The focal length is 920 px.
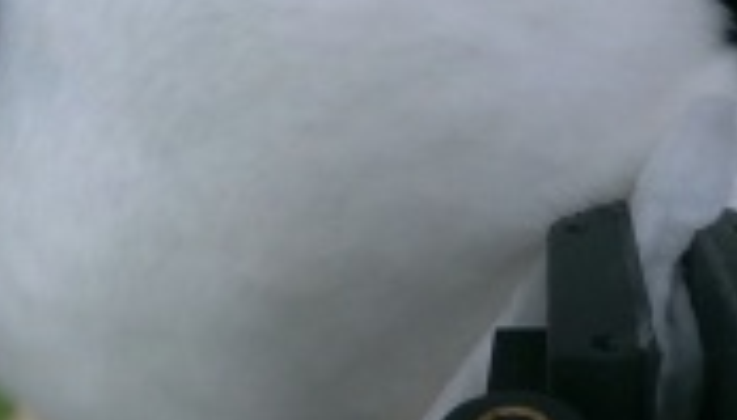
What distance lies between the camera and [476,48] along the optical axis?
9.6cm

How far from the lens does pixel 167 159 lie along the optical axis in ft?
0.392

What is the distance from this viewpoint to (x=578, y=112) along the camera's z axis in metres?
0.095

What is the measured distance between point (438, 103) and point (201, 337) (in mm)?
47

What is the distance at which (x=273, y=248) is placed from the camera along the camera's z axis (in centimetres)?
11.7

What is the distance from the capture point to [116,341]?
4.76 inches

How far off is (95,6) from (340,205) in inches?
1.47

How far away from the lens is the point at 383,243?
10.6 cm

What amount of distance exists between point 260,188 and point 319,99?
1.3 centimetres

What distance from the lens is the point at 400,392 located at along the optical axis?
0.347 ft

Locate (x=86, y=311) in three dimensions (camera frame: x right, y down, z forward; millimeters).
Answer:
(-33, 12, 121)

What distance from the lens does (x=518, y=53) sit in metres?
0.095

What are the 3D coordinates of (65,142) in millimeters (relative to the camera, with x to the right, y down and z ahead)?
(-35, -8, 120)

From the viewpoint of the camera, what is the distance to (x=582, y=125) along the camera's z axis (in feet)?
0.313

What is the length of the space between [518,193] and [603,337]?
0.028 meters

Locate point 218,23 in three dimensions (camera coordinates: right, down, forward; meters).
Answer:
(-0.017, -0.022, 0.115)
